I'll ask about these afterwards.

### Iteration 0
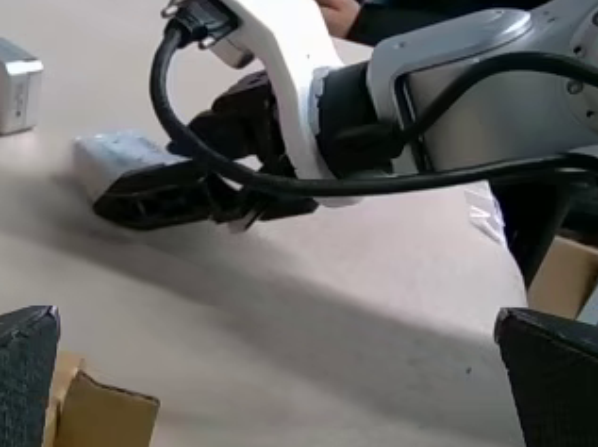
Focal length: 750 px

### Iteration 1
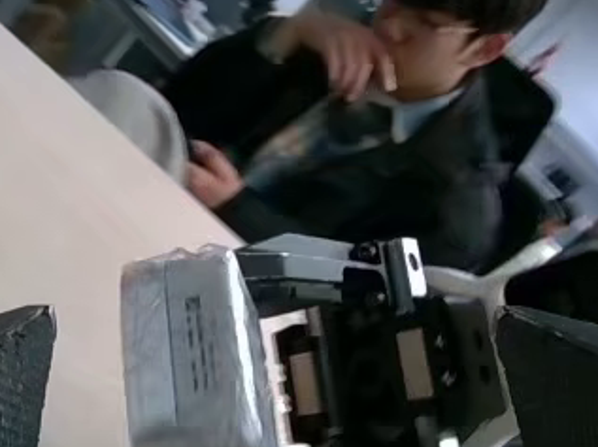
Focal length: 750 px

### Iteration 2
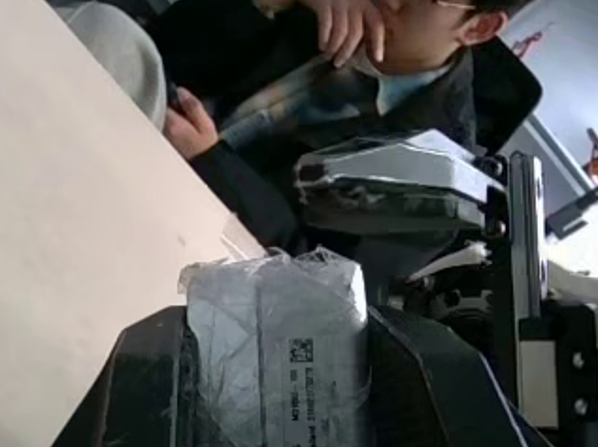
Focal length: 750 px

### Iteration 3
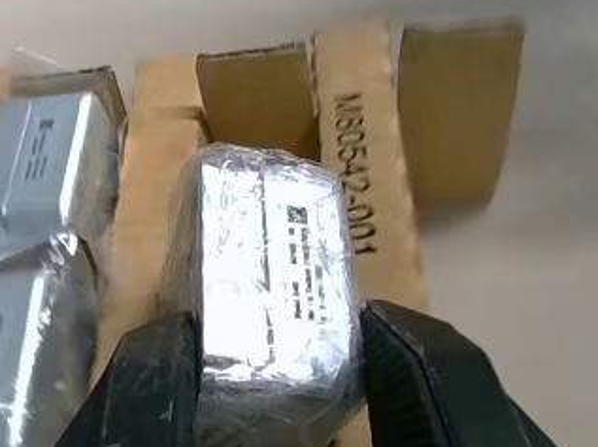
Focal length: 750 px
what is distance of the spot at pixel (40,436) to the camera It's roughly 11.3 centimetres from the lens.
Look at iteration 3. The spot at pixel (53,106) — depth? It's roughly 15.7 centimetres from the lens.
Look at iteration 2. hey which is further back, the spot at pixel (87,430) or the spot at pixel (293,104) It's the spot at pixel (293,104).
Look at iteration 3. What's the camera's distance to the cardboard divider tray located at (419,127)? I'd estimate 17.5 centimetres.
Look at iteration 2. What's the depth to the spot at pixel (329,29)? Approximately 95.3 centimetres.
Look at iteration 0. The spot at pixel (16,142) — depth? The camera is 38.4 centimetres from the spot at pixel (16,142).
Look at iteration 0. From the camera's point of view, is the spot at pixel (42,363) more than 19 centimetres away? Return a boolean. False
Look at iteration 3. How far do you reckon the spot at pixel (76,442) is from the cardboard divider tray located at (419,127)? Somewhere around 12.4 centimetres.
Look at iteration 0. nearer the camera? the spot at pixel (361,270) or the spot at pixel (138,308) The spot at pixel (138,308) is closer.
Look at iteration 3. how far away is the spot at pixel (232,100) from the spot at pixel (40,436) About 8.8 centimetres, straight-line.
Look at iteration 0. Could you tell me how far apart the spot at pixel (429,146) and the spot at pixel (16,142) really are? That's roughly 22.0 centimetres.
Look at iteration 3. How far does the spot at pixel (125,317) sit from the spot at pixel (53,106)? I'd say 5.2 centimetres.
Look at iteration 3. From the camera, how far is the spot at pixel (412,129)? It's roughly 17.5 centimetres from the lens.
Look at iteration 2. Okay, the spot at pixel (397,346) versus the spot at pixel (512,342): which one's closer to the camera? The spot at pixel (397,346) is the nearer one.
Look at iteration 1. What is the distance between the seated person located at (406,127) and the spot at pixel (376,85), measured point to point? Around 7.0 centimetres, point to point.
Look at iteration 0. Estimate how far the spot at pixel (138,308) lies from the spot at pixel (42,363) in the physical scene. Close to 20.6 centimetres.
